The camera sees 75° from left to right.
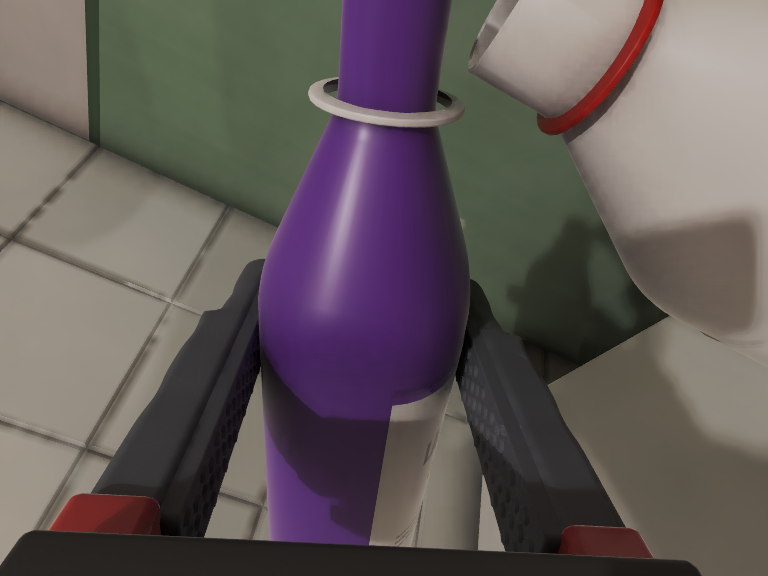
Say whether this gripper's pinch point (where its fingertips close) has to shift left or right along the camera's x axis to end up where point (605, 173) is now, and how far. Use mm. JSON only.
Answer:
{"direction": "right", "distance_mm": 54}

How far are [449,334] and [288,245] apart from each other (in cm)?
4.0

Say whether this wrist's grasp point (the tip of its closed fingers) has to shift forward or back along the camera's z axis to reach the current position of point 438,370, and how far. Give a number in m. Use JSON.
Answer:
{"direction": "back", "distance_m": 0.055}

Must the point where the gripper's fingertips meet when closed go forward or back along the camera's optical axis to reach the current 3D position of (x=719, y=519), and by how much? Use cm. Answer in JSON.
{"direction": "forward", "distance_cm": 10.8}

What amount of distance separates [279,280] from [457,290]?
3.9cm

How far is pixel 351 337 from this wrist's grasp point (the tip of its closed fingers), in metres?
0.066

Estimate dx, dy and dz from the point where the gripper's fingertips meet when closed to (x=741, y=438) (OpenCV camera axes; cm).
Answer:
(21.0, 8.4, 11.6)

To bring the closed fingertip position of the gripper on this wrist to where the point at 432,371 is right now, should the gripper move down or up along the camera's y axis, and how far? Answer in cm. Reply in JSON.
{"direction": "down", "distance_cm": 1.8}

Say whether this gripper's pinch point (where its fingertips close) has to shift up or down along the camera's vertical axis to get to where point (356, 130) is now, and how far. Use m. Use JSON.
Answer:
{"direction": "up", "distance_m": 0.032}

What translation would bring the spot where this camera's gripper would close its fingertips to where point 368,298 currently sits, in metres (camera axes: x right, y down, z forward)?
(0.004, 0.001, -0.066)

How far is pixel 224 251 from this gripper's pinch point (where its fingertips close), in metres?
0.419

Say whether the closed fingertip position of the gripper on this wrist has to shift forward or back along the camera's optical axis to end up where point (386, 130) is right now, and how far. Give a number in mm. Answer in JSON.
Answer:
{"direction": "back", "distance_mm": 70}

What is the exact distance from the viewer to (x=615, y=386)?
390mm

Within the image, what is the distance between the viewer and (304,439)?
12.2 centimetres

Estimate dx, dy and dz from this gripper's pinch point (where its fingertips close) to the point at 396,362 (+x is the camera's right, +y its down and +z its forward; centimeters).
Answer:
(1.0, 1.5, -6.3)

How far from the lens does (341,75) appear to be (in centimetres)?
9.9

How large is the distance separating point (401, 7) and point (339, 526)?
0.128 m

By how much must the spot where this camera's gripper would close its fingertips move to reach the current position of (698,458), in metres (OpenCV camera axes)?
(0.197, 0.102, 0.134)

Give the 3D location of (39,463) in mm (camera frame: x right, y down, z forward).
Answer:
(-262, 133, 380)

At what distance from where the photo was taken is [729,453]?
0.286 metres
